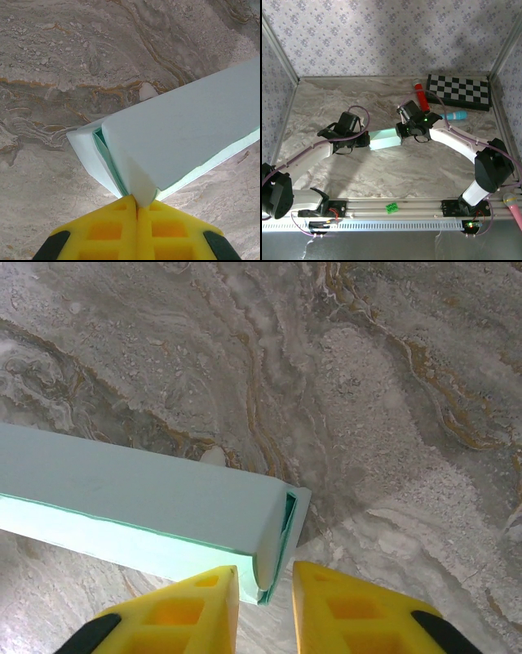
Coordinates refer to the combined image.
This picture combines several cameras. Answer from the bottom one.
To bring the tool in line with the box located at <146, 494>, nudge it left.
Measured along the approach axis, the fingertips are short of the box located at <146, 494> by 1.2 centimeters.
